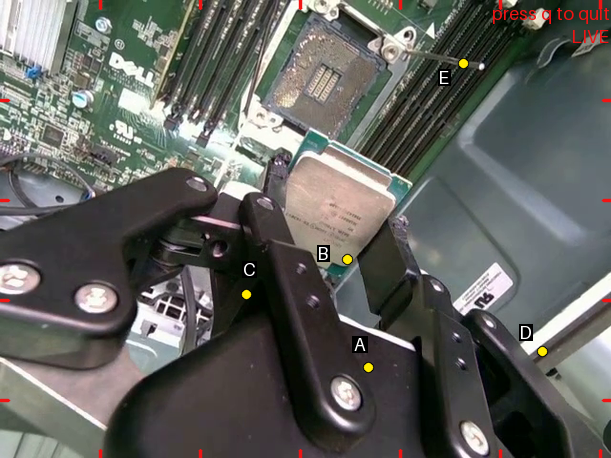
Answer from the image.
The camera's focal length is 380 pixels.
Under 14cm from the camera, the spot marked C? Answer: Yes.
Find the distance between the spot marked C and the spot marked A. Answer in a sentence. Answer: It's about 3.4cm.
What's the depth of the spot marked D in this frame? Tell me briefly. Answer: Maybe 13.2cm.
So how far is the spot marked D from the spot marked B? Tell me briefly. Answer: Approximately 7.8cm.
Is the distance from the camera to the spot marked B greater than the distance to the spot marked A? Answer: Yes.
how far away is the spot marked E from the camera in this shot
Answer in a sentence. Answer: That's 16.4cm.
